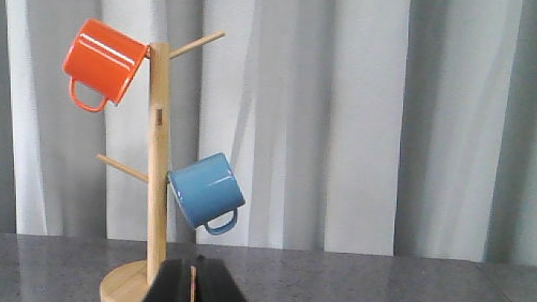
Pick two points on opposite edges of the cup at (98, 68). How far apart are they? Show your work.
Actual size: about 6.7 cm
Edges: (69, 52), (128, 84)
Apparent size = sqrt((128 - 69)^2 + (84 - 52)^2) = 67 px
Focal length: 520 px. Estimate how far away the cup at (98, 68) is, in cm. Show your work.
Depth = focal length * actual size / apparent size = 520 * 6.7 / 67 = 52.0 cm
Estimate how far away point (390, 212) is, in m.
0.722
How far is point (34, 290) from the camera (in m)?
0.622
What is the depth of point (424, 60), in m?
0.678
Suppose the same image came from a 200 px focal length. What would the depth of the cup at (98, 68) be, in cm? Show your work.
Depth = focal length * actual size / apparent size = 200 * 6.7 / 67 = 20.0 cm
